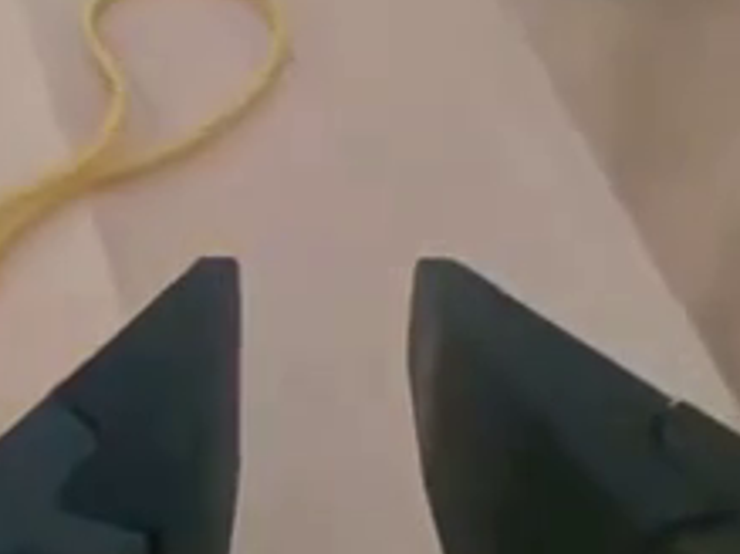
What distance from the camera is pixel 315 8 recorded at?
0.216 metres

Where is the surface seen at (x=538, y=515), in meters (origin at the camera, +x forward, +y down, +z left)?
(0.078, 0.016, -0.011)

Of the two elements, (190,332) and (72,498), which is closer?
(72,498)

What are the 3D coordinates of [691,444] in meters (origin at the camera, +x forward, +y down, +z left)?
(0.074, 0.010, -0.020)

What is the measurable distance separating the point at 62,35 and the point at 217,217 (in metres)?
0.049

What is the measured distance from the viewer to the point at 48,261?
18.5 cm

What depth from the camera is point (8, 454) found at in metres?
0.066

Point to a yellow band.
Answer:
(59,180)

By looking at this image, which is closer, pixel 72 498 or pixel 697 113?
pixel 72 498

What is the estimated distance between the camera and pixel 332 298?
193 millimetres

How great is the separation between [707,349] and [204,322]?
0.441 ft

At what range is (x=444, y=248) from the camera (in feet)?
0.659

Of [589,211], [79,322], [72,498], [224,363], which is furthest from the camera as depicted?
[589,211]

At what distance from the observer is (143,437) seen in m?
0.069

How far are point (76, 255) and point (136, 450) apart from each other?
0.125 m

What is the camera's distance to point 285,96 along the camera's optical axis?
20.7 cm

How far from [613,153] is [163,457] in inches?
6.42

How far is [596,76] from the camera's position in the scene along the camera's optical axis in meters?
0.222
